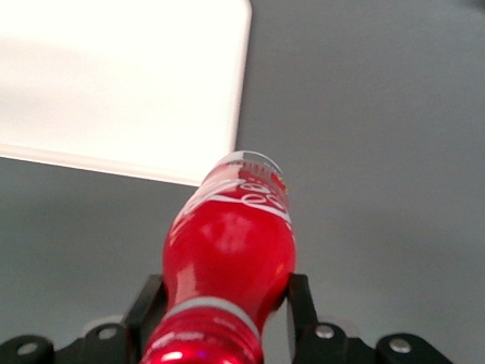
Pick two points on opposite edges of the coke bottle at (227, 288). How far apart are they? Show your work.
Actual size ≈ 4.1 cm
Edge pixels: (162, 274), (281, 300)
Apparent size = √((281 - 162)² + (300 - 274)²) = 122 px
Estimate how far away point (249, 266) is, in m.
0.14
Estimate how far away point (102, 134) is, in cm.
58.3
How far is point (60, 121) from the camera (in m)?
0.58
